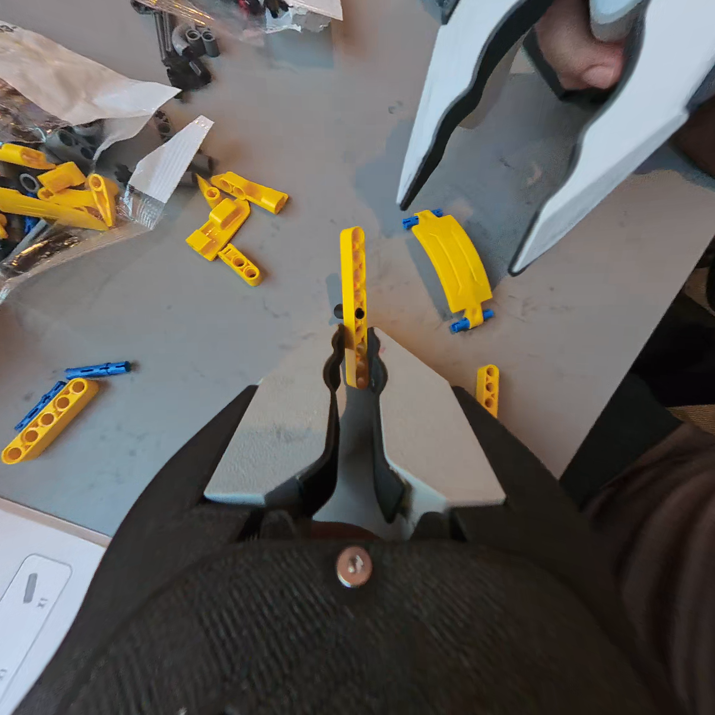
The surface at 169,320 and the long yellow beam at 354,294 sit about 9.0 centimetres from each other.
Along the camera's viewing axis, the long yellow beam at 354,294 is 13.2 centimetres out.
From the viewpoint of this photo, the surface at 68,249 is 13.0 centimetres away.
From the look of it, the surface at 39,409 is 12.5 centimetres from the camera.
A straight line from the surface at 168,420 to the surface at 620,548 would be 30.0 centimetres long.
The camera's distance to the surface at 379,285 comes out to 16.3 centimetres.
